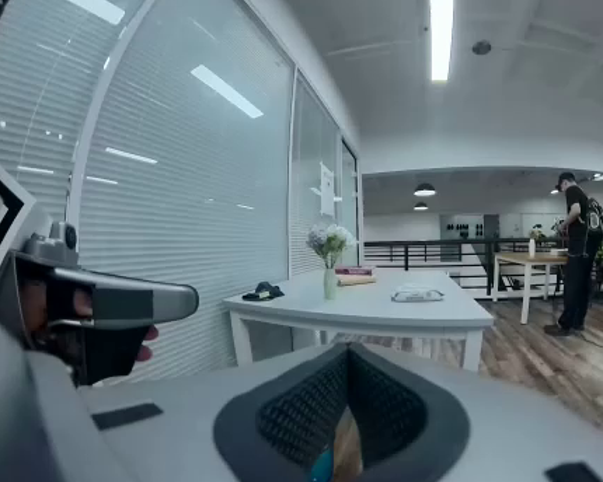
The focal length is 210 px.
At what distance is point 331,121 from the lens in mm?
2189

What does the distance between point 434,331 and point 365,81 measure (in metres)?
3.71

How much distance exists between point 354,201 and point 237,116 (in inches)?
94.40

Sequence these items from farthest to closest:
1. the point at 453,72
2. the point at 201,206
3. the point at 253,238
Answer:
the point at 453,72 → the point at 253,238 → the point at 201,206

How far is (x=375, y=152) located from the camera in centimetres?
324.3

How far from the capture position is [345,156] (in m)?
2.84

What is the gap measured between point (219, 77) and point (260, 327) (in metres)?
1.31

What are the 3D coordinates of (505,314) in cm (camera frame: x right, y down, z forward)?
(254.4, 98.1, 183.1)

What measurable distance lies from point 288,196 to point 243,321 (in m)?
0.85

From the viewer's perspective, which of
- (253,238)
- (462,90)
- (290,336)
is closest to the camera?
(253,238)

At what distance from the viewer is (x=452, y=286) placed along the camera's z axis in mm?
849

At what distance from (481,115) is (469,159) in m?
0.86

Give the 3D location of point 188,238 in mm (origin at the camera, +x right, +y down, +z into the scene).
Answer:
(-455, -8, 837)

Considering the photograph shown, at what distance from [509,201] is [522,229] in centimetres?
70.8

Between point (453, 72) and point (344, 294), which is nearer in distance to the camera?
point (344, 294)

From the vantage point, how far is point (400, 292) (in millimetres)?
731

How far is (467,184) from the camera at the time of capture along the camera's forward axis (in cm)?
373.6

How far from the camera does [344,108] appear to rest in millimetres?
2568

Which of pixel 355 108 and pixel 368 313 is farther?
pixel 355 108

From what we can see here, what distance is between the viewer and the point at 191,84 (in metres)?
0.78

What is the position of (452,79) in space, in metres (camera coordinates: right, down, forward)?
(2.280, -2.681, 2.336)

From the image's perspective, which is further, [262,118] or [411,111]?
[411,111]

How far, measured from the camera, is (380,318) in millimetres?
594
